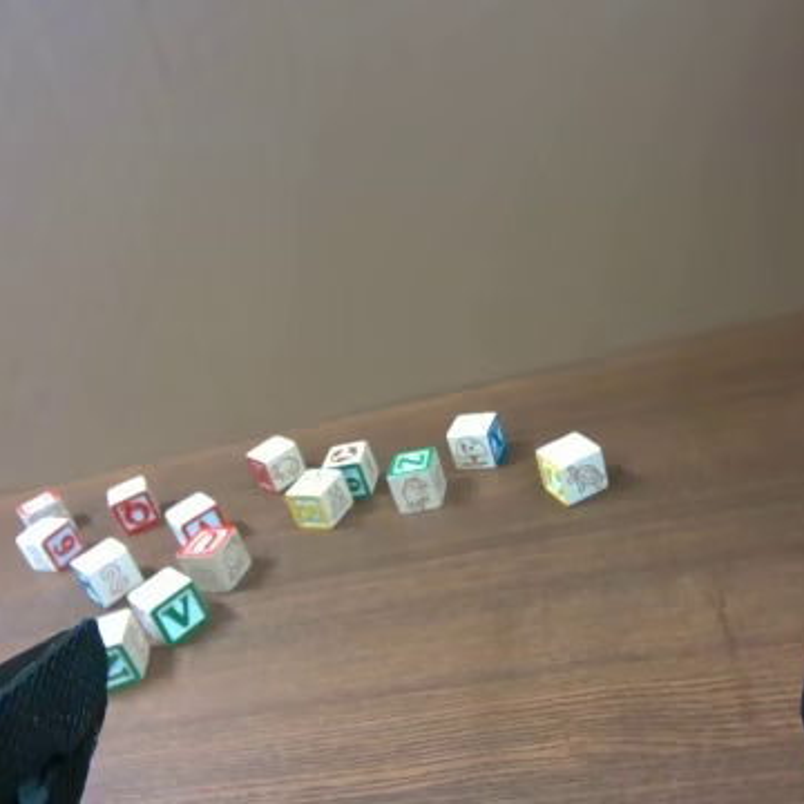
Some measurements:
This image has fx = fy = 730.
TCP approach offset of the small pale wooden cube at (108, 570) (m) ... 0.311
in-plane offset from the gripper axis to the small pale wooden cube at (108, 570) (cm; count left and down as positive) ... (23.1, 22.8)
